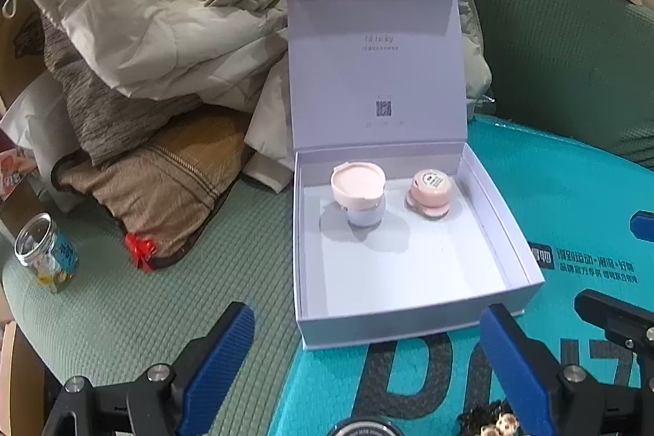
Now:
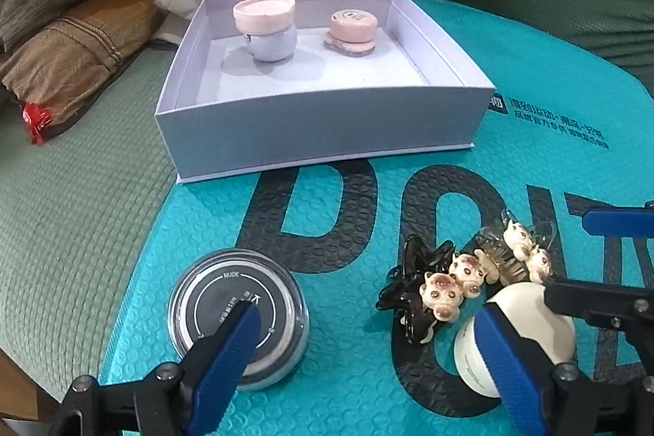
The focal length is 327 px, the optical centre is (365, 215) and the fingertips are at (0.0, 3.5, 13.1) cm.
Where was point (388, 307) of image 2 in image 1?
out of view
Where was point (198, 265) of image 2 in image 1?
[340, 425]
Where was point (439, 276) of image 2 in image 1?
[489, 431]
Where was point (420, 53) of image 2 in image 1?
[486, 215]
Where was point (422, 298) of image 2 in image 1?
out of view
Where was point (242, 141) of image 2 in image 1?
[358, 330]
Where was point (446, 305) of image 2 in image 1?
out of view
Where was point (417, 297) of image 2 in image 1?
out of view
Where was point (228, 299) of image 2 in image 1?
out of view
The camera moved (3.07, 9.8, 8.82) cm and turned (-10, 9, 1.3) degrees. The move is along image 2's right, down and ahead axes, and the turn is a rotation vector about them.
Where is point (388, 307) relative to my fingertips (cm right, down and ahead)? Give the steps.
Match in image 1: out of view, so can't triangulate
Depth by eye: about 16.0 cm
Right of the camera: about 1.2 cm
Down from the camera: about 4.7 cm
From the fingertips = (right, down, depth) - fingertips = (1.2, 4.7, 16.0) - (0.0, 3.5, 13.1) = (1.2, 1.2, 2.9) cm
Between the fingers? no
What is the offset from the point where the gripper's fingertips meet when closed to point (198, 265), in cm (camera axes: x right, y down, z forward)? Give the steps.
Match in image 1: (340, 425)
Lens distortion: too large to triangulate
Depth by eye: about 13.9 cm
Right of the camera: about -7.9 cm
Down from the camera: about 2.4 cm
From the fingertips = (right, down, depth) - fingertips = (-7.9, 2.4, 13.9) - (0.0, 3.5, 13.1) = (-7.9, -1.1, 0.8) cm
Between the fingers? no
